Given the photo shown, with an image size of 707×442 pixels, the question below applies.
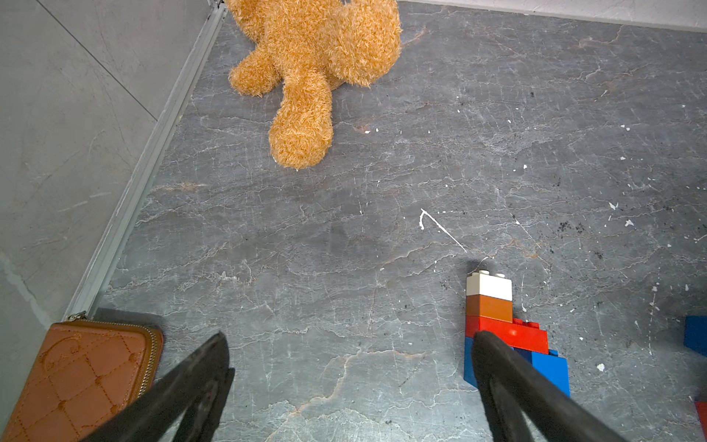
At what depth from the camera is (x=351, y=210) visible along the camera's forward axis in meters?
0.305

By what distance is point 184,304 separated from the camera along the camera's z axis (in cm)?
26.9

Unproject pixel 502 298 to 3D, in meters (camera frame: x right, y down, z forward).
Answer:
(0.147, 0.080, 0.242)

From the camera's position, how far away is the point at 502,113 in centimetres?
35.5

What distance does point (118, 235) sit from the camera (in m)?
0.300

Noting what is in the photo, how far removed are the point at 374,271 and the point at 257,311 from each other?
0.437 feet

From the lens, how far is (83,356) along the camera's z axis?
0.737 feet

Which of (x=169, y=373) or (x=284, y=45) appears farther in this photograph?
(x=284, y=45)

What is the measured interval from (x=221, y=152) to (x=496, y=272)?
371 mm

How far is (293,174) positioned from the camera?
1.055ft

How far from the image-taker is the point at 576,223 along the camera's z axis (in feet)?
0.989

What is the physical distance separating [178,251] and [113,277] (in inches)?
2.85

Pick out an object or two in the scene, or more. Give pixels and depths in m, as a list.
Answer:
- brown wallet [76, 375]: 0.219 m
- white brick [488, 286]: 0.246 m

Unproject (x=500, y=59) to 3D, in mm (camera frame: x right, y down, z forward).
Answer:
(233, -225, 390)

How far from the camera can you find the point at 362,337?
25.9 cm

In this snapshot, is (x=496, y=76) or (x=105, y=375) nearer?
(x=105, y=375)

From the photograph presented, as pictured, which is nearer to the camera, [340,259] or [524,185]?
[340,259]

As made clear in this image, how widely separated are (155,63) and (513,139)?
21.64 inches
